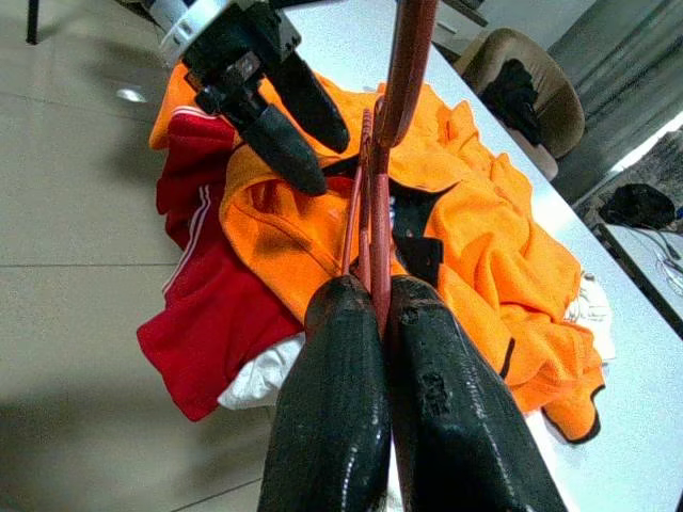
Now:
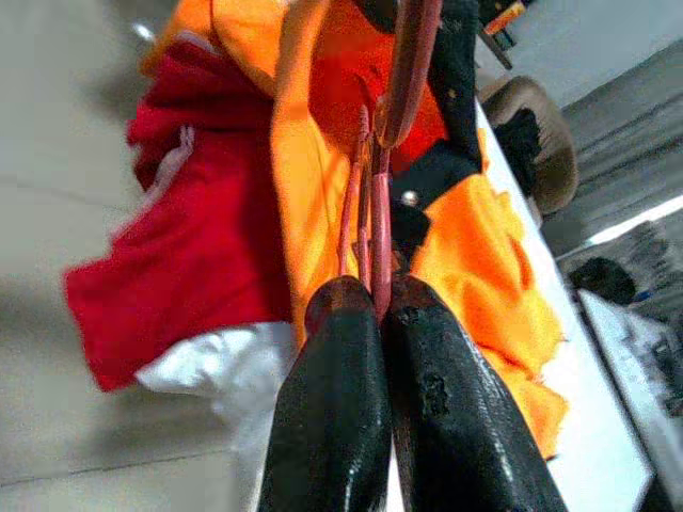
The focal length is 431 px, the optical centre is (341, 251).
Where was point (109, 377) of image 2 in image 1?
[194, 409]
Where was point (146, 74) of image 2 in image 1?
[155, 148]
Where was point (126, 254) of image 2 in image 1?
[181, 302]
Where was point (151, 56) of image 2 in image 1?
[156, 133]
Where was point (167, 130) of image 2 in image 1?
[187, 193]
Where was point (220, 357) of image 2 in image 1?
[280, 368]
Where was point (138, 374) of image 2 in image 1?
[218, 400]
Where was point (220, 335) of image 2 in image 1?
[275, 349]
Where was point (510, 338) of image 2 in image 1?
[530, 289]
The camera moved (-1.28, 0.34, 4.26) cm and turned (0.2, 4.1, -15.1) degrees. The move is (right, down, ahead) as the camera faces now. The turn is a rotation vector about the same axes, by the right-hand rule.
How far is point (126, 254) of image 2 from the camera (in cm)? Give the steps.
Match in image 1: (181, 302)
Lens distortion: small
Corrected for the turn = (181, 302) rotated by (-0.2, -4.1, 15.1) degrees = (137, 256)
Parallax in x = 137 - 126 = 11 px
Pixels from centre = 137 - 341 = -204 px
Depth = (focal length * move right - pixels from centre * move ahead) / parallax = (431 * (-1.28) - (-204) * 4.26) / 11 = (-551.68 - (-869.04)) / 11 = 317.36 / 11 = 28.9 cm
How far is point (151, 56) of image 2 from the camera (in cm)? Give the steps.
Match in image 1: (156, 133)
Lens distortion: small
Corrected for the turn = (156, 133) rotated by (-0.2, -4.1, 15.1) degrees = (158, 81)
Parallax in y = 81 - 56 = 25 px
Pixels from centre = 81 - 251 = -170 px
Depth = (focal length * move down - pixels from centre * move ahead) / parallax = (431 * 0.34 - (-170) * 4.26) / 25 = (146.54 - (-724.2)) / 25 = 870.74 / 25 = 34.8 cm
